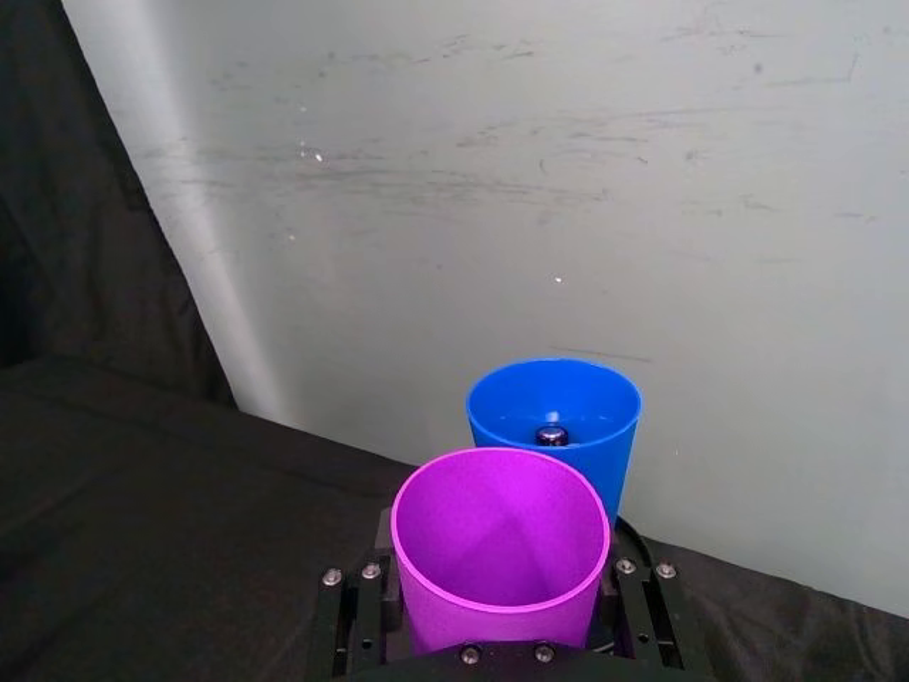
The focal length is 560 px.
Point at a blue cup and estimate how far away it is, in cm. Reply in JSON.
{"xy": [578, 397], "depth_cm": 24.4}
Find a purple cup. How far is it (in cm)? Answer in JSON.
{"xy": [500, 529], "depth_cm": 14.8}
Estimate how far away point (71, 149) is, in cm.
71.8
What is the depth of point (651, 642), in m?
0.114
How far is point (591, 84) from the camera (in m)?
0.521
